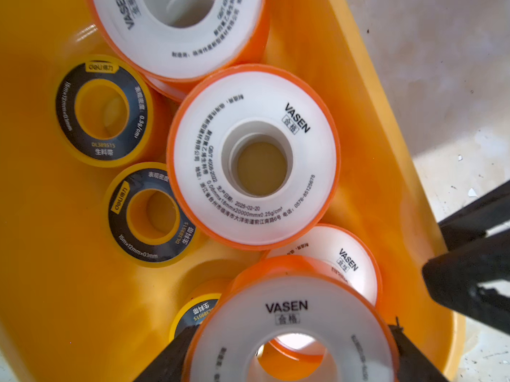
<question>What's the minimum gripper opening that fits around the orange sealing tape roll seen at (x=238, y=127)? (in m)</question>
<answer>0.069 metres</answer>
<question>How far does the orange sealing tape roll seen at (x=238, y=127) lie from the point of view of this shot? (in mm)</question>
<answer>97 millimetres</answer>
